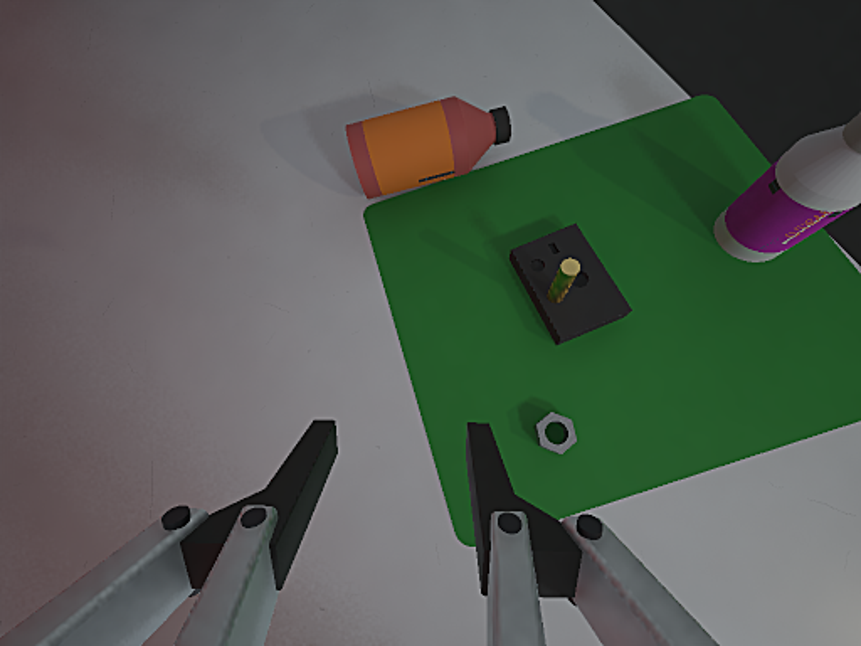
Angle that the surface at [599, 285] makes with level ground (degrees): 0°
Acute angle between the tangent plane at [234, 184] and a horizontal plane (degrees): 0°
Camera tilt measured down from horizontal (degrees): 70°
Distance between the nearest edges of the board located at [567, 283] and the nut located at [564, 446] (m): 0.055 m
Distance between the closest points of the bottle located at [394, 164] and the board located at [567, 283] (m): 0.088 m
